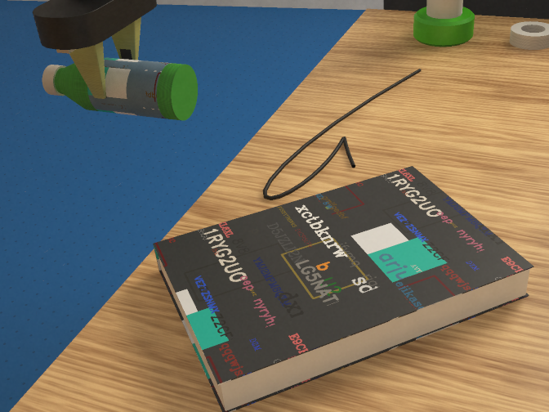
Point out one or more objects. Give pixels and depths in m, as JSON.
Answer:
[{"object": "book", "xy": [332, 282], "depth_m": 0.509}, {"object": "bottle", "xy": [131, 88], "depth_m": 0.641}]

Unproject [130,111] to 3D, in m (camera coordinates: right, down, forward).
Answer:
(-0.137, -0.090, 0.658)

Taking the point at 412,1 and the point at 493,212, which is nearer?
the point at 493,212

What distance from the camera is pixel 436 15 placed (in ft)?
3.100

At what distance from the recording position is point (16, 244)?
1896mm

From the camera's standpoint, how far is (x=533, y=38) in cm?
90.9

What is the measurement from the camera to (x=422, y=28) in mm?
950

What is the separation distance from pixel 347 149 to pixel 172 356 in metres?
0.318

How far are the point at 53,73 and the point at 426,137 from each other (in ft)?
1.278

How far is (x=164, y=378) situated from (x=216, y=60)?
2.531 metres

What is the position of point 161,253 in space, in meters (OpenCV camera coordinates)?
(-0.091, 0.038, 0.557)

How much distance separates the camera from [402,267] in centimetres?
51.6

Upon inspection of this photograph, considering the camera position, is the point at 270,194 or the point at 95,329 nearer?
the point at 95,329

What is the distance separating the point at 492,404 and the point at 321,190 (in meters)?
0.287

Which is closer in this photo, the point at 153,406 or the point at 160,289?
the point at 153,406

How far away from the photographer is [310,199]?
605mm

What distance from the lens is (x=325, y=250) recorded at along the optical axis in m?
0.542

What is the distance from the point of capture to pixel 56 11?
0.586m
